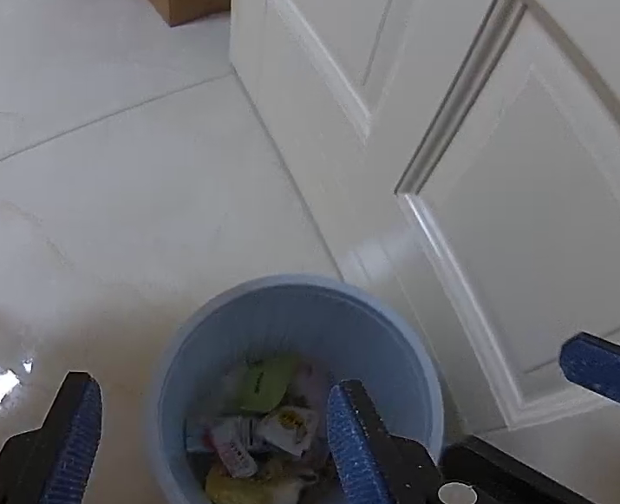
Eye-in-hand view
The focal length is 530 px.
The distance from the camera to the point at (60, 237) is 722 mm.
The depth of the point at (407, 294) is 582 mm.
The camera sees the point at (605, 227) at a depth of 296 mm.
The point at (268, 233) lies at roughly 778 mm from the camera.
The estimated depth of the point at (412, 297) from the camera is 569 mm.
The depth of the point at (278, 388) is 594 mm.
